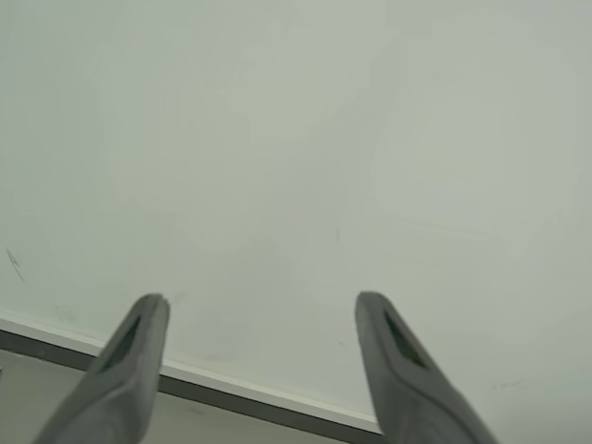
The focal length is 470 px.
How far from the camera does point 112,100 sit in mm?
616

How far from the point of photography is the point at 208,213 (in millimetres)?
673

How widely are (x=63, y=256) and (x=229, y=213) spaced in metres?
0.275

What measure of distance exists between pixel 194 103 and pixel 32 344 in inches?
19.55

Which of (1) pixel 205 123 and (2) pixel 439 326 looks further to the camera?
(2) pixel 439 326

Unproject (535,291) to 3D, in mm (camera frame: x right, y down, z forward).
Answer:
(362, 106, 727)

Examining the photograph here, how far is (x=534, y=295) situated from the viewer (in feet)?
2.393

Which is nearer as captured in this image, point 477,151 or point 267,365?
point 477,151

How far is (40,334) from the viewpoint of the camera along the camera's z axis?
72.7cm

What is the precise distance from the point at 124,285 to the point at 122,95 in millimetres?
289

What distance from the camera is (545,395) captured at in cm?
80.0

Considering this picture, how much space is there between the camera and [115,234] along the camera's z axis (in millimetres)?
681

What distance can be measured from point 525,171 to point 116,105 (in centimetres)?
55.9

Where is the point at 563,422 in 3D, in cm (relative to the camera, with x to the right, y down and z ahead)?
(47.5, 35.6, 82.2)

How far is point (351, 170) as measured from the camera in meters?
0.657

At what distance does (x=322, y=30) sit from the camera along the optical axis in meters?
0.598

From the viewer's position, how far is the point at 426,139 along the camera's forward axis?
2.119 feet

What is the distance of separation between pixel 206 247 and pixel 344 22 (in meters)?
0.353

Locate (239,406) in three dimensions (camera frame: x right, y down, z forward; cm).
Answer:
(-9.9, 33.0, 79.3)

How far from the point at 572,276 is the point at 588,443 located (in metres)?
0.364

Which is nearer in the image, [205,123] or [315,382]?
[205,123]
